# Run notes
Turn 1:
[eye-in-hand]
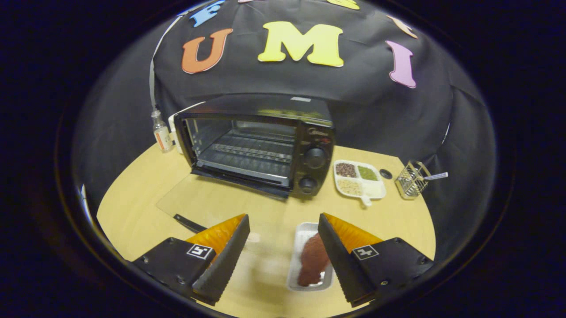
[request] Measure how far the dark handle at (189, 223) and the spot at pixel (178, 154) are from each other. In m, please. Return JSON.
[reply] {"result_m": 0.360}
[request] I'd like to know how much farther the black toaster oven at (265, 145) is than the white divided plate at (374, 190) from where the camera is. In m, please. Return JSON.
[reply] {"result_m": 0.102}
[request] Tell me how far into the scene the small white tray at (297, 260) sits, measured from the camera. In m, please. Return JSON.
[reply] {"result_m": 0.178}
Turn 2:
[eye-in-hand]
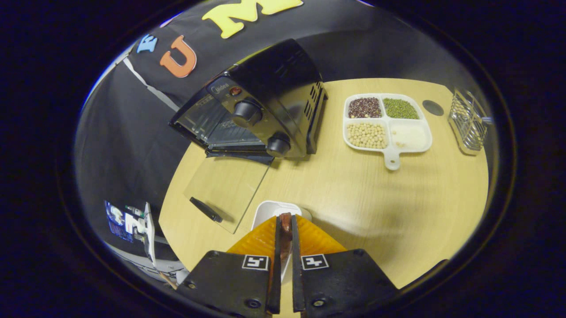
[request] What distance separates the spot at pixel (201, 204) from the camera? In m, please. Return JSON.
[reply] {"result_m": 0.247}
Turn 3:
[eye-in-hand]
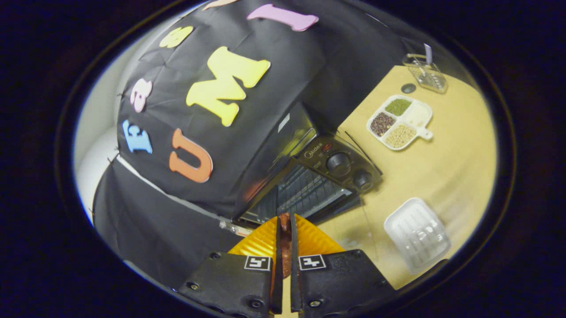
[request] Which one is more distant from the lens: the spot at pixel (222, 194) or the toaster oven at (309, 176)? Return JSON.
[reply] {"result": "spot at pixel (222, 194)"}
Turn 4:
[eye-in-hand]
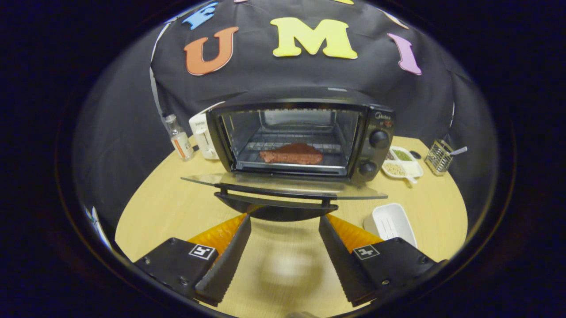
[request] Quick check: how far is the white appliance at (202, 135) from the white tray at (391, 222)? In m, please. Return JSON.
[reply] {"result_m": 0.500}
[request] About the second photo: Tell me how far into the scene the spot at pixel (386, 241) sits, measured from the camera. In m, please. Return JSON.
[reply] {"result_m": 0.108}
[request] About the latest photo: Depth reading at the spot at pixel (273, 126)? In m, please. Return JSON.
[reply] {"result_m": 0.462}
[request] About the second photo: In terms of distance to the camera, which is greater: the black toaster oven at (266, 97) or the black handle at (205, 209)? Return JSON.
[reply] {"result": "black handle"}
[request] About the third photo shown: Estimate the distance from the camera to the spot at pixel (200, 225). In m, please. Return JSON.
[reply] {"result_m": 0.702}
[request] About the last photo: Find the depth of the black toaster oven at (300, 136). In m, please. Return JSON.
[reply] {"result_m": 0.404}
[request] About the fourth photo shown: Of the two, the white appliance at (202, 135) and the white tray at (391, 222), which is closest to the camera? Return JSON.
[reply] {"result": "white tray"}
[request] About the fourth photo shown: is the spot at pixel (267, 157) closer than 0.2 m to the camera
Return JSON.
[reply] {"result": false}
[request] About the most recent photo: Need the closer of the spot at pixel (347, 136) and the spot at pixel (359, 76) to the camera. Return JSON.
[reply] {"result": "spot at pixel (347, 136)"}
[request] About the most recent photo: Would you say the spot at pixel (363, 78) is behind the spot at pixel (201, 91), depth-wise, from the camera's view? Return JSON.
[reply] {"result": false}
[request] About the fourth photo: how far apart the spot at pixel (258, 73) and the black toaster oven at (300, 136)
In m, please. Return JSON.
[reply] {"result_m": 0.382}
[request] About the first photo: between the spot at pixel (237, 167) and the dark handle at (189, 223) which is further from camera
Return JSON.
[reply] {"result": "spot at pixel (237, 167)"}
